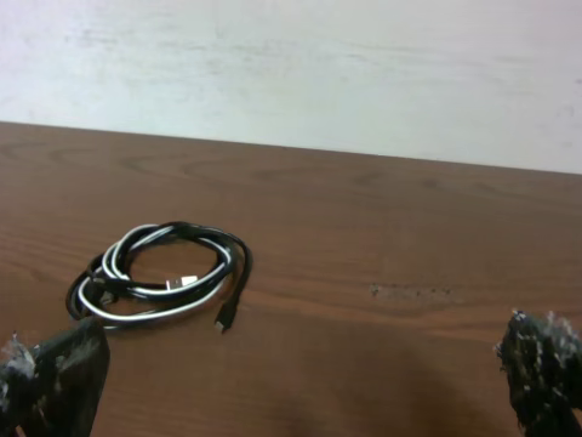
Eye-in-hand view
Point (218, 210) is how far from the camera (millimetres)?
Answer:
Estimated at 455 mm.
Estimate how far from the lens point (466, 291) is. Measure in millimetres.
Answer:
Roughly 350 mm from the viewpoint.
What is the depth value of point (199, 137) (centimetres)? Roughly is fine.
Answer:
Around 64 cm.
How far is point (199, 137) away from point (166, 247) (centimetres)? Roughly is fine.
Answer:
My estimate is 29 cm.
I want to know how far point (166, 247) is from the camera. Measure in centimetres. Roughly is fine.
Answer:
The camera is 39 cm from point (166, 247).
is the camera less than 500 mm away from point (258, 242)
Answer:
Yes.
